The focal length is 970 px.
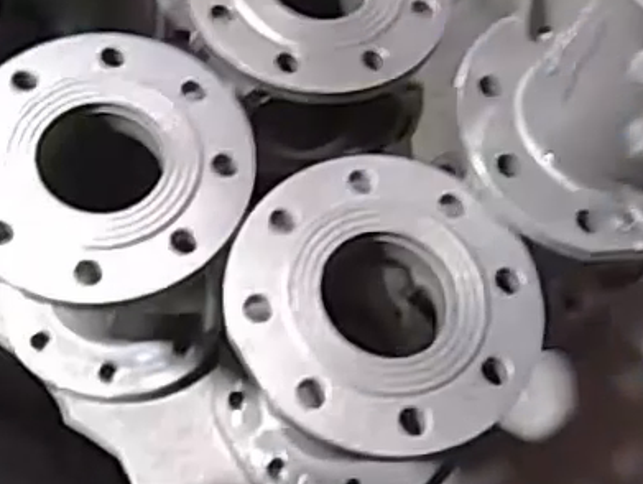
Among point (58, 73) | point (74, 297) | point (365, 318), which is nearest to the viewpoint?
point (74, 297)

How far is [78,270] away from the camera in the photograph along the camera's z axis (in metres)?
0.59

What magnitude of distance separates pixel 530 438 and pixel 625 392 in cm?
9.0

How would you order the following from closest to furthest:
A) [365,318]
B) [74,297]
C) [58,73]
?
[74,297], [58,73], [365,318]

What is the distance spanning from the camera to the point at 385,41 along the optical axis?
2.263 feet

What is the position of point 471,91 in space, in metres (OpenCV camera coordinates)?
(0.101, -0.102, 0.657)

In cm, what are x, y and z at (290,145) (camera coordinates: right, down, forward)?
(-2.8, -8.6, 86.6)

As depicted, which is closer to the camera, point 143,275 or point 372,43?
point 143,275

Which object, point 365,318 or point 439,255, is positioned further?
point 365,318

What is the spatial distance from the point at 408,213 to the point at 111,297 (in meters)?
0.20

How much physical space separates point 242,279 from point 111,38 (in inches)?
7.87

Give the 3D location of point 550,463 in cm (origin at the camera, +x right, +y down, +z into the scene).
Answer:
(18.5, 17.9, 80.7)

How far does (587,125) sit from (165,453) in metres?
0.41

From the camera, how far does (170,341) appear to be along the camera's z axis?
2.596ft

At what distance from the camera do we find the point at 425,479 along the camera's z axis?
0.79m

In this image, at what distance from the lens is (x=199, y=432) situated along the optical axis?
772 mm

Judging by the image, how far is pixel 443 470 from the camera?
80.4cm

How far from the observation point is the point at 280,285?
23.74 inches

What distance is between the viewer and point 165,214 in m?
0.61

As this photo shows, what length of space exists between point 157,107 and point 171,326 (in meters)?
0.22

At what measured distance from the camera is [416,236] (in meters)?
0.62

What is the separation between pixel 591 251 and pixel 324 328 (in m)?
0.18
